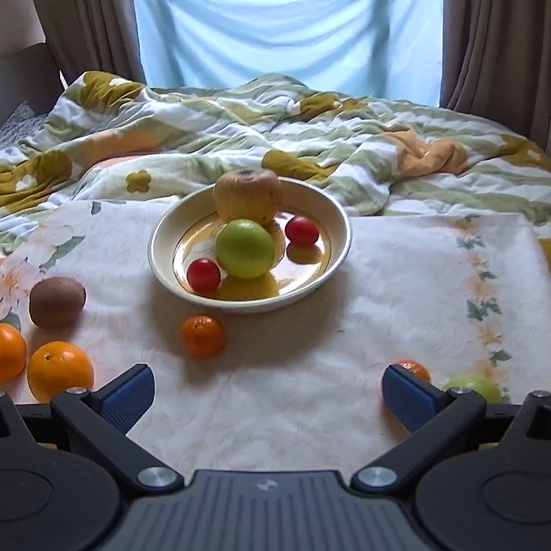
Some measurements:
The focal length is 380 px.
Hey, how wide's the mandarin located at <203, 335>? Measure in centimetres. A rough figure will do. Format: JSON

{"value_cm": 4}

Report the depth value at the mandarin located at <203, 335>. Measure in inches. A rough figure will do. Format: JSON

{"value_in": 11}

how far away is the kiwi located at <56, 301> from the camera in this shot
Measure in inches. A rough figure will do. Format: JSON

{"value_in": 12}

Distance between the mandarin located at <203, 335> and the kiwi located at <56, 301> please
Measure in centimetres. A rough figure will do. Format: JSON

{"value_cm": 16}

